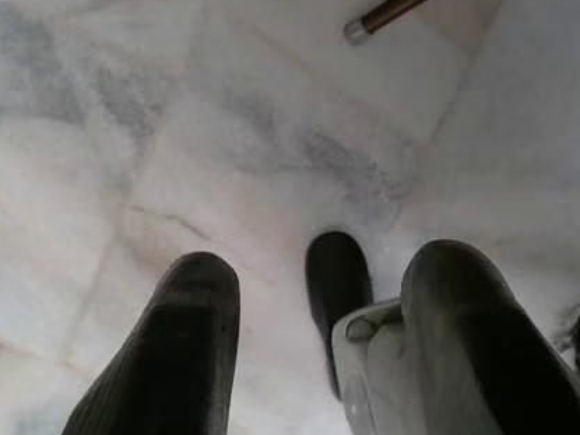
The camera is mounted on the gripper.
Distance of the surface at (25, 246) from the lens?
25.9 in
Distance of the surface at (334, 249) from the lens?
25.0 in
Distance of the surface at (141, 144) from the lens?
25.9 in
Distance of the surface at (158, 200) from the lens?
25.8 in
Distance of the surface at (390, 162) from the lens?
25.6 in
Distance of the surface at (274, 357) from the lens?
25.6 in
